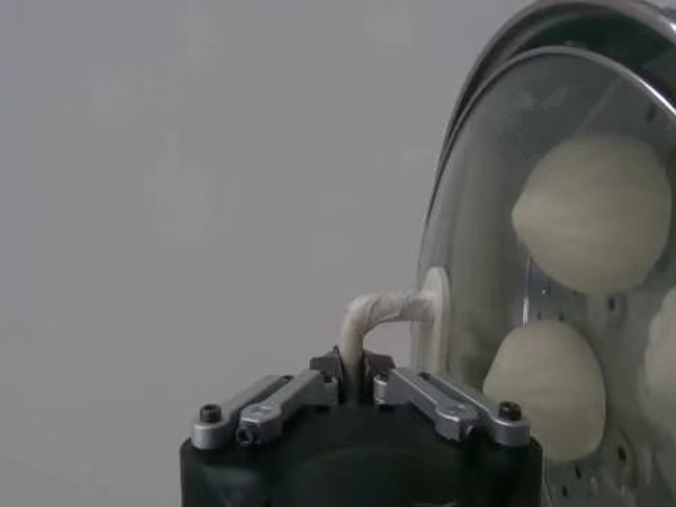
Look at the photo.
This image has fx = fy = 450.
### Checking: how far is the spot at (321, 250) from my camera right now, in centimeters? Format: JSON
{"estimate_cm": 47.6}

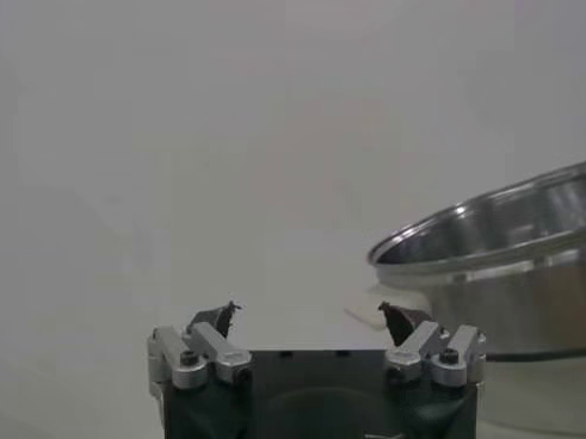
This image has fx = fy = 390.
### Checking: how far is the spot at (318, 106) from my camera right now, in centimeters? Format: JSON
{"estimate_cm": 60.1}

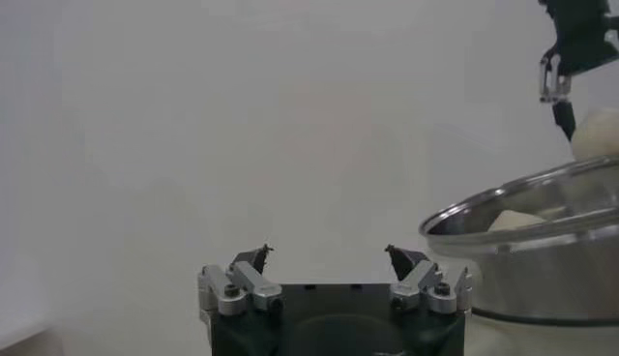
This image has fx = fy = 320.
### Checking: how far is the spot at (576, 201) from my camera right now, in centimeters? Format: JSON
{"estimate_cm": 40.3}

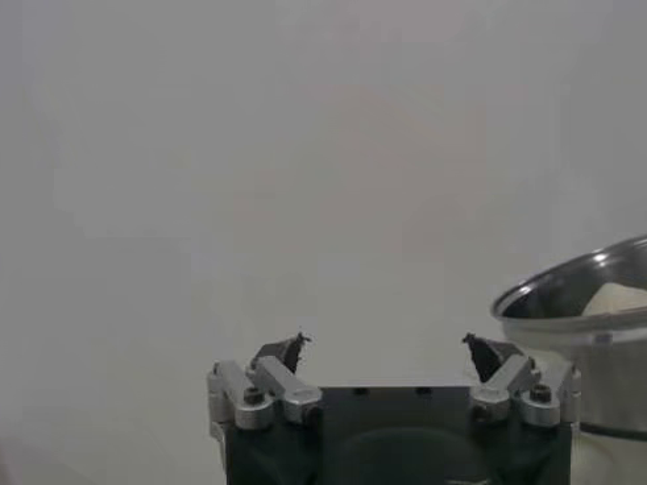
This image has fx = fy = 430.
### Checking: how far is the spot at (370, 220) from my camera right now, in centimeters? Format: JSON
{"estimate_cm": 58.7}

